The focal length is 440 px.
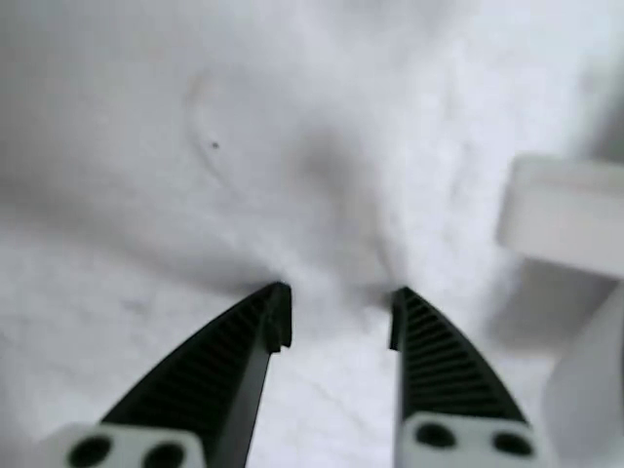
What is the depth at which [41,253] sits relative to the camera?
11.2cm

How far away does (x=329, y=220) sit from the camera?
105 mm

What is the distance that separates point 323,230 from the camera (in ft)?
0.35

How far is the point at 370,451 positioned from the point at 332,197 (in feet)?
0.39

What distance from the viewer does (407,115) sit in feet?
0.29

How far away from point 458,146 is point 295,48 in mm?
40

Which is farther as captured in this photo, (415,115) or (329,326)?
(329,326)

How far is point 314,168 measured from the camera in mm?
97

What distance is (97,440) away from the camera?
7.4 centimetres

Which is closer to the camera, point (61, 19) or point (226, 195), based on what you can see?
point (61, 19)

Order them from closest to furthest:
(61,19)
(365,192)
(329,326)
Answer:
(61,19), (365,192), (329,326)

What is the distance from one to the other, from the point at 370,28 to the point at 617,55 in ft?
0.15

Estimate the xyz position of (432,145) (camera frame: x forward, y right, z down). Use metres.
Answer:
(0.094, 0.026, -0.019)

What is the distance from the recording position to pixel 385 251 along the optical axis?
11.2cm

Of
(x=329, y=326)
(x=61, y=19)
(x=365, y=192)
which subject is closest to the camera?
(x=61, y=19)

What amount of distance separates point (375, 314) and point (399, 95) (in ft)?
0.21

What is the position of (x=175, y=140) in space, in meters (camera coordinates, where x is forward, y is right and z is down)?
(0.093, -0.029, -0.020)

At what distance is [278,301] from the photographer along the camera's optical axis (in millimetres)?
115

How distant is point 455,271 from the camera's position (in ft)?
0.38

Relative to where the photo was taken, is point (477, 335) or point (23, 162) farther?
point (477, 335)

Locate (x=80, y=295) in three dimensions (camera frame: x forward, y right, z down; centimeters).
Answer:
(12.1, -6.3, 1.7)

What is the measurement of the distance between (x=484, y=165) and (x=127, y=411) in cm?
8.8

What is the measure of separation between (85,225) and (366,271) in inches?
2.78
